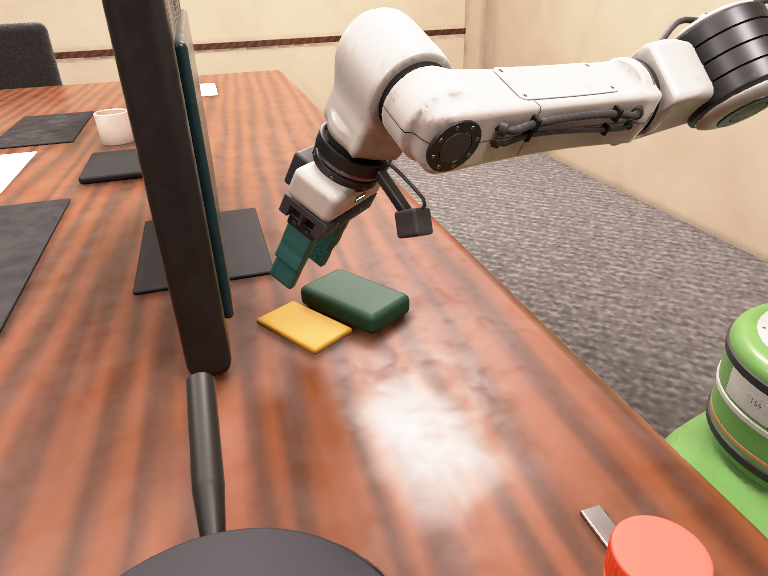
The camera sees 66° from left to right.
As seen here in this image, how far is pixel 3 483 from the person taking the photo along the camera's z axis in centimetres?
47.2

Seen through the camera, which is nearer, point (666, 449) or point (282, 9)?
point (666, 449)

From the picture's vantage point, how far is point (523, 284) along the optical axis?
234.9 cm

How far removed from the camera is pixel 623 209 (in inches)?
119.67

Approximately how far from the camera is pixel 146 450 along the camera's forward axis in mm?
500

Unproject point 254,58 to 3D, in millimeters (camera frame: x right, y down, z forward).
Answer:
(-898, -1592, 4070)

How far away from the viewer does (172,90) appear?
0.457 meters

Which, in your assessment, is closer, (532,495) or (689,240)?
(532,495)

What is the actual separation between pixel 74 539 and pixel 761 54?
684 millimetres

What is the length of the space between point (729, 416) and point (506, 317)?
70.3 centimetres

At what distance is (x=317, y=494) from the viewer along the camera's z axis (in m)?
0.452

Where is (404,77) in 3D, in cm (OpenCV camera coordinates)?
(1.5, -15.3, 42.7)

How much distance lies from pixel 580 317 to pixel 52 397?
6.093 feet

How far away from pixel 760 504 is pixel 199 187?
1.095m

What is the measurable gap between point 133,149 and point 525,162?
2.955 metres

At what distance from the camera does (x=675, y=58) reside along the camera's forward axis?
0.523m

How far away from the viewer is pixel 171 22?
49.0 cm

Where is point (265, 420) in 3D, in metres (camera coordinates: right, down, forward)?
(-0.107, 0.120, 0.530)

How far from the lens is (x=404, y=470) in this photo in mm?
471

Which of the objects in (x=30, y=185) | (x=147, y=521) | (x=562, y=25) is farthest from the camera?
(x=562, y=25)

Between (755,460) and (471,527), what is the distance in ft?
2.934

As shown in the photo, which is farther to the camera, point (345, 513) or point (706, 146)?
point (706, 146)

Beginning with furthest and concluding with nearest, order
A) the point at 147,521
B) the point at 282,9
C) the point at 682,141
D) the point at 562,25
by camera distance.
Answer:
1. the point at 282,9
2. the point at 562,25
3. the point at 682,141
4. the point at 147,521
